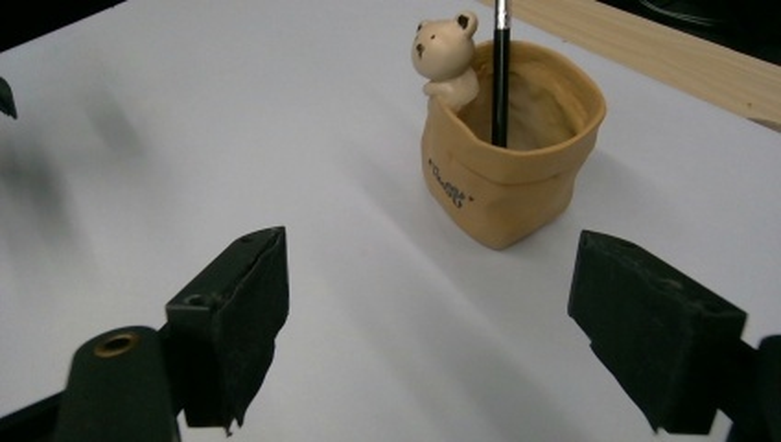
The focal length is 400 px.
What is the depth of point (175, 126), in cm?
32.3
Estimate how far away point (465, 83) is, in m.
0.175
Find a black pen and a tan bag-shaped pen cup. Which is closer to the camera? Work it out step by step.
Black pen: pixel (500, 70), depth ≈ 19.5 cm
Tan bag-shaped pen cup: pixel (511, 161), depth ≈ 16.1 cm
Compare the depths: 16.1 < 19.5
Answer: tan bag-shaped pen cup
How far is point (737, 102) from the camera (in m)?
0.289
